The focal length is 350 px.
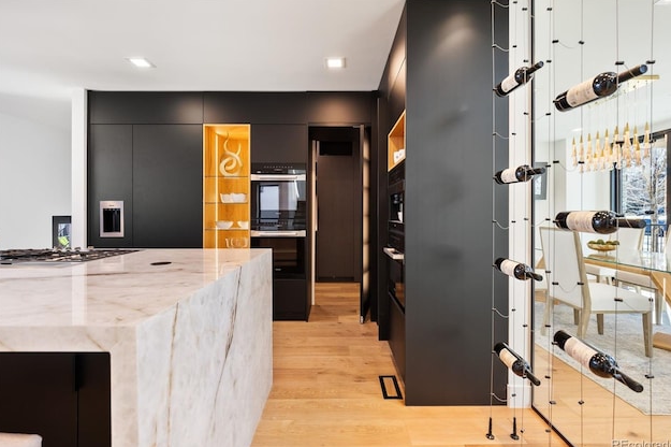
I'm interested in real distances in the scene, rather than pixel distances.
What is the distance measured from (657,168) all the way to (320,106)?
3.04m

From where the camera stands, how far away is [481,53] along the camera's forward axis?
2067mm

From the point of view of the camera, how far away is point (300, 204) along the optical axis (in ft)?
12.7

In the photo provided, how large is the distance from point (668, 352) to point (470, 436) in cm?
97

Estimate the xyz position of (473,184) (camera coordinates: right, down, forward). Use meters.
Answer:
(0.83, -0.23, 2.07)

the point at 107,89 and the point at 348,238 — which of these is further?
the point at 348,238

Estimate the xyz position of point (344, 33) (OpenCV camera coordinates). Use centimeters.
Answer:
(6, -142, 260)

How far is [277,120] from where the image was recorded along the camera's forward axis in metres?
3.80

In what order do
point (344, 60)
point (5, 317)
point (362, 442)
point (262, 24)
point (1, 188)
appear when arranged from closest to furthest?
point (5, 317)
point (362, 442)
point (262, 24)
point (344, 60)
point (1, 188)

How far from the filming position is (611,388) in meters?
1.58

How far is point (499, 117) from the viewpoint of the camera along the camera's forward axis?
6.77 ft

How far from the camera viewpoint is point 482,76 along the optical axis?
207 centimetres

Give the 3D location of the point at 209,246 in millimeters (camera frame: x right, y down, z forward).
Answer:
(-1426, 261, 3945)

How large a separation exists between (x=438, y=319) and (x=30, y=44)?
12.3 ft

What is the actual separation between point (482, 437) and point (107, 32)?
144 inches

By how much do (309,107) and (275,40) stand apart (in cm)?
111

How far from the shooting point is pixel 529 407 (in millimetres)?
2089

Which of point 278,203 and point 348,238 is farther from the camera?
point 348,238

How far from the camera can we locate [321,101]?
379cm

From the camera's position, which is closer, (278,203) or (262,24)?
(262,24)

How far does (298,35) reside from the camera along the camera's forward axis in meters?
2.64

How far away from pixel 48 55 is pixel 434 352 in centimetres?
390

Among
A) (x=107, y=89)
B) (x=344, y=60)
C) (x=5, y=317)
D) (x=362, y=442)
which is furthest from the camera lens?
(x=107, y=89)
